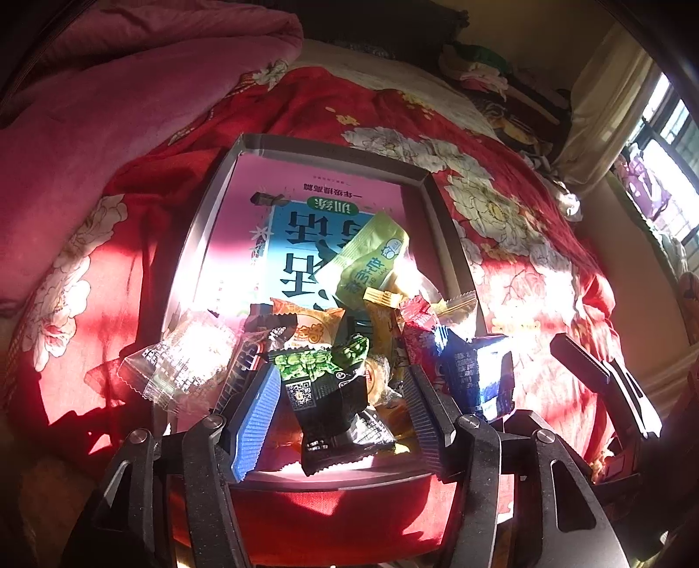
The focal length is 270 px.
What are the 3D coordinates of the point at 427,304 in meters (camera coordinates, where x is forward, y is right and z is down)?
(0.154, 0.049, 0.003)

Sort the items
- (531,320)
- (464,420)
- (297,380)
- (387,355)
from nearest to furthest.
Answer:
(464,420) < (297,380) < (387,355) < (531,320)

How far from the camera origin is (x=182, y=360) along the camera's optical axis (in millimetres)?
114

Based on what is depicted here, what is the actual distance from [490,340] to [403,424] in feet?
0.243

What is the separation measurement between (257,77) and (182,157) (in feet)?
1.095

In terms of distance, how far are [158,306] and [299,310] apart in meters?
0.105

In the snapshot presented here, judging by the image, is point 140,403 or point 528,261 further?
point 528,261

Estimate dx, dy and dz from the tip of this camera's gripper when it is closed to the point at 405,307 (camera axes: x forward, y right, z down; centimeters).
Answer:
(1.7, 3.4, -3.0)

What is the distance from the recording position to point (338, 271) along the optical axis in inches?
8.36

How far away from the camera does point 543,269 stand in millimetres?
288

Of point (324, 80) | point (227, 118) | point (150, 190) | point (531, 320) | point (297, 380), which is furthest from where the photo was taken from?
point (324, 80)

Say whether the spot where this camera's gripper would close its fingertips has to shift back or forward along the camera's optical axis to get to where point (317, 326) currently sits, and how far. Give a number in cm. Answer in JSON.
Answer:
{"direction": "forward", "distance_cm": 3.3}

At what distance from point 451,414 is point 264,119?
0.393 metres

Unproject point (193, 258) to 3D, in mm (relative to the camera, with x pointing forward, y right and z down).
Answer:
(170, -107, -30)

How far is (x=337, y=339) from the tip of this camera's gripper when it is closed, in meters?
0.035

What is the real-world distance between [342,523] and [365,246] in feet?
0.663

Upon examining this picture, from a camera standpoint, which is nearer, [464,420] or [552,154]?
[464,420]

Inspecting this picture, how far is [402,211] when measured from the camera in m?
0.274

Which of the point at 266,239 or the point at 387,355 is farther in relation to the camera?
the point at 266,239

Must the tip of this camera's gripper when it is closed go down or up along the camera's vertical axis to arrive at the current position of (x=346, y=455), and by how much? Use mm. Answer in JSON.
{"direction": "down", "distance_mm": 36}

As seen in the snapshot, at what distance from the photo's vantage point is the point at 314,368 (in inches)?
4.70

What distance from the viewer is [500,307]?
0.248 metres

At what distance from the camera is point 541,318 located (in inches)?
10.14

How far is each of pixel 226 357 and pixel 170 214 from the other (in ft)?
0.510

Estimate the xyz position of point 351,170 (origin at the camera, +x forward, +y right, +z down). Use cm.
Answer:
(27.9, 0.8, -14.4)

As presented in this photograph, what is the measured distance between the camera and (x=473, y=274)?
25.8 centimetres

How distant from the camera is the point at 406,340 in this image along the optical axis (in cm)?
15.7
